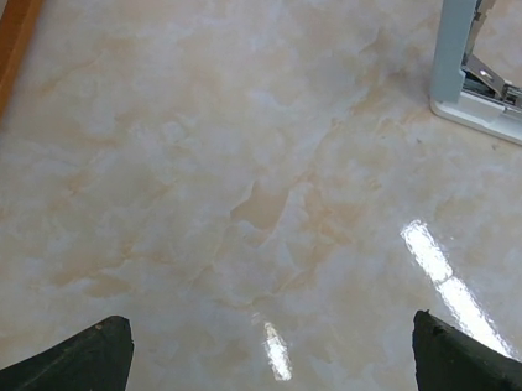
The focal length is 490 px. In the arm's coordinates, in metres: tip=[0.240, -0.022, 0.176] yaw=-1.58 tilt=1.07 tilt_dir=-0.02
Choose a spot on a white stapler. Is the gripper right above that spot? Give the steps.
White stapler: at (473, 97)
Where the gripper would land: (267, 346)
Gap right in the image ~ 0.134 m
Gap up in the image ~ 0.158 m
Image right, in the arm's axes = (cos(yaw), sin(yaw)) = (cos(-1.58), sin(-1.58)) = (-0.009, -1.000)
Image up, in the arm's axes = (-sin(yaw), cos(yaw)) = (1.000, -0.009)
Move = gap right * image right + gap up * image up = 0.134 * (-0.009, -1.000) + 0.158 * (1.000, -0.009) = (0.157, -0.135) m
New position = tip + move = (0.240, -0.022) + (0.157, -0.135) = (0.397, -0.157) m
Distance to move = sqrt(0.157**2 + (-0.135)**2) = 0.207 m
Lined up (within 0.02 m)? 0.207 >= 0.02, so no
